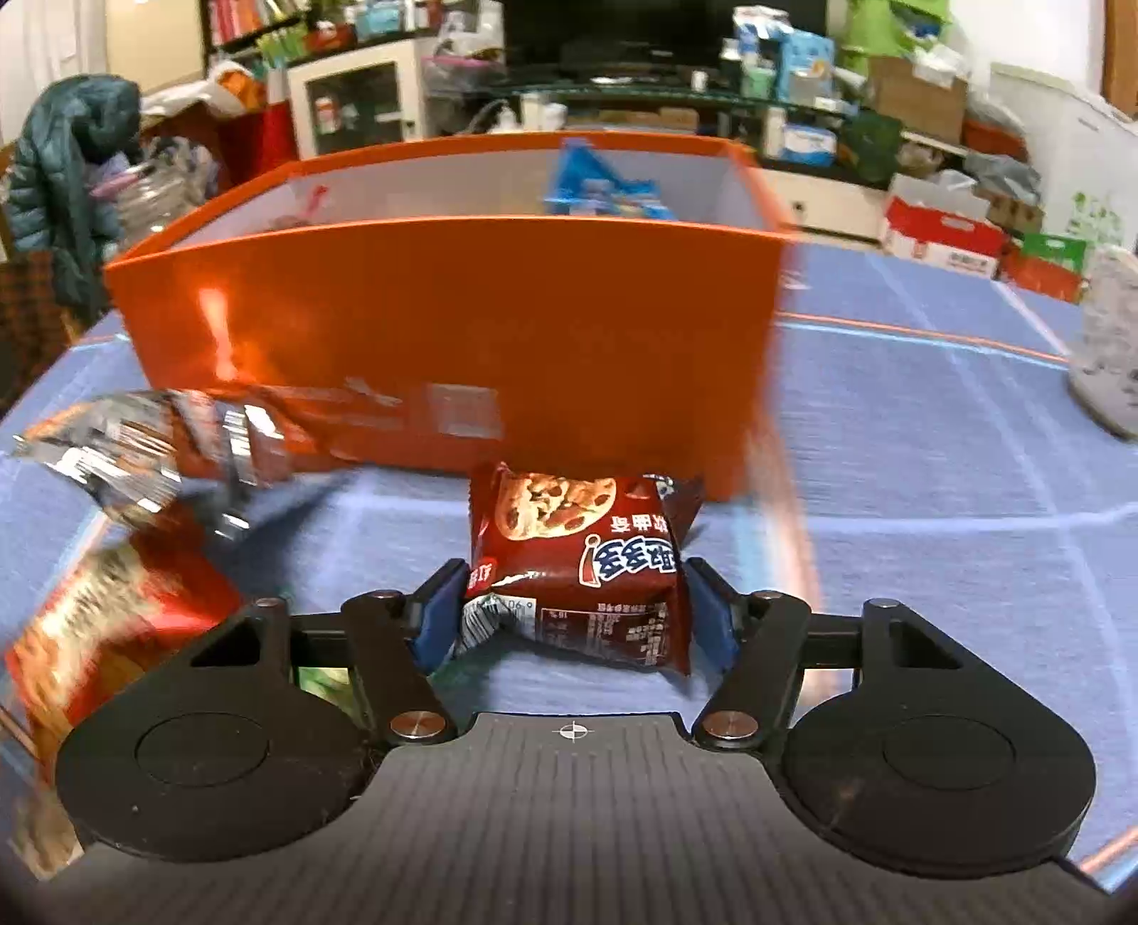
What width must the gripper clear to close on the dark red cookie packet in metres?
I'd estimate 0.052 m.
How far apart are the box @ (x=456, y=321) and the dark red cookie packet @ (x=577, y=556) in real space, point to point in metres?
It's about 0.080 m.
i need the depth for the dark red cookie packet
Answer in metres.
I'd estimate 0.126 m.
